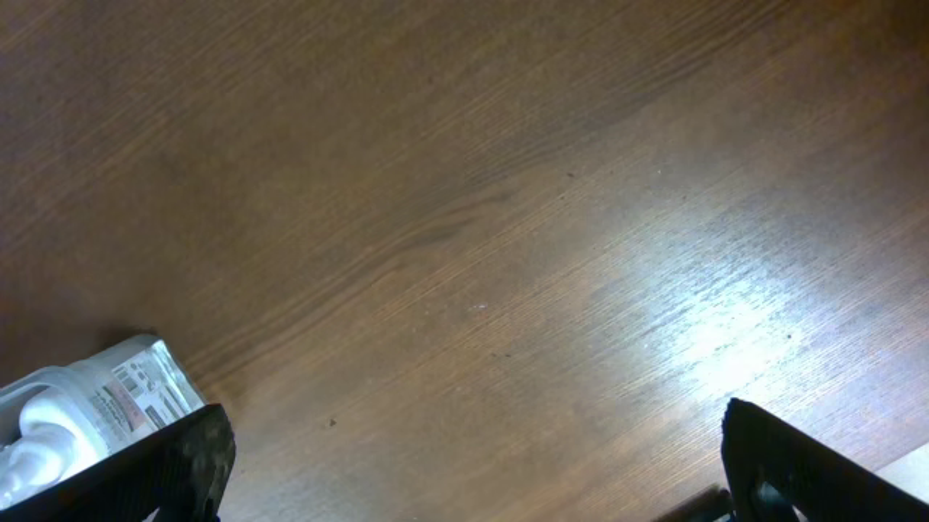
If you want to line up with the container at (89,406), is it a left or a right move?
left
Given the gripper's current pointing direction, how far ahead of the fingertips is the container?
roughly 138 millimeters
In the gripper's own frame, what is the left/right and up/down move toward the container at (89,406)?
left: 217 millimeters, then down: 120 millimeters
